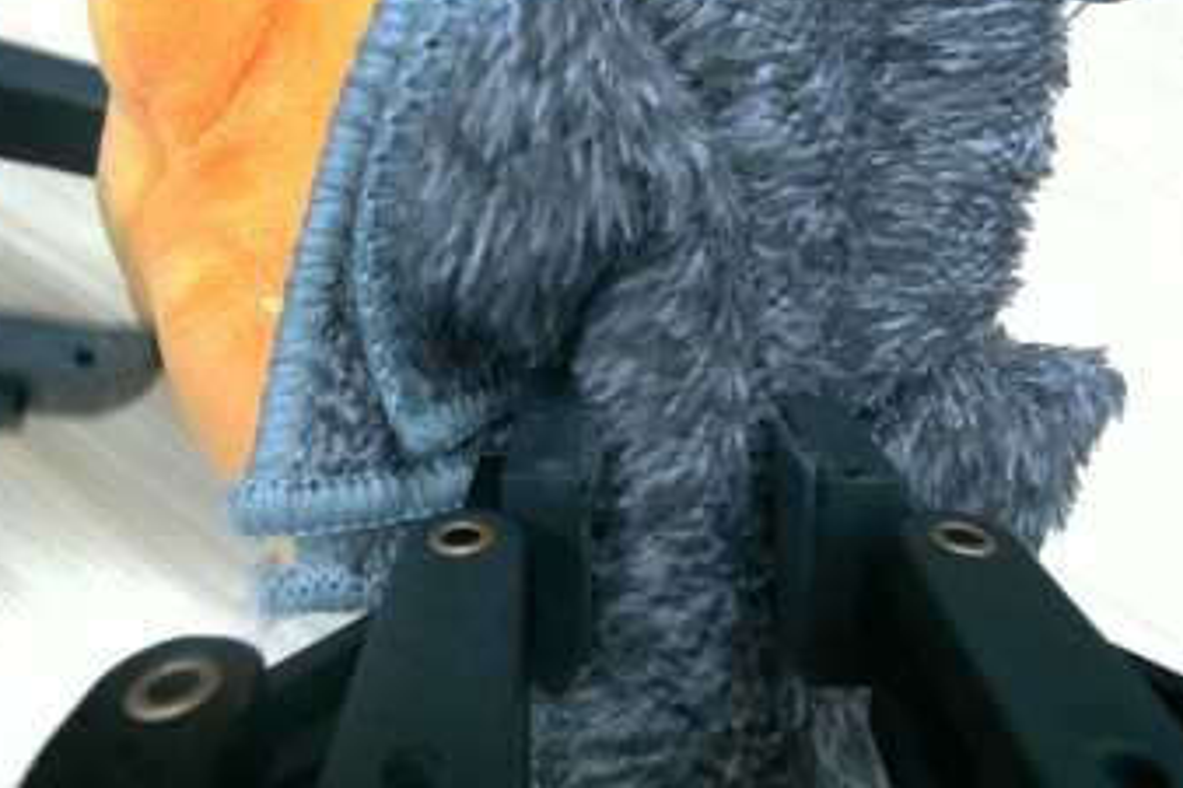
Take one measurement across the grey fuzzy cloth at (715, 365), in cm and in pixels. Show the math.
True span ≈ 10.6 cm
Opposite edges: (274, 365), (1104, 365)
Span in the image = 1104 - 274 = 830 px
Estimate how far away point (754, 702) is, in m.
0.085
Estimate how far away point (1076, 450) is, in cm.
9.6
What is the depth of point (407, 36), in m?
0.080
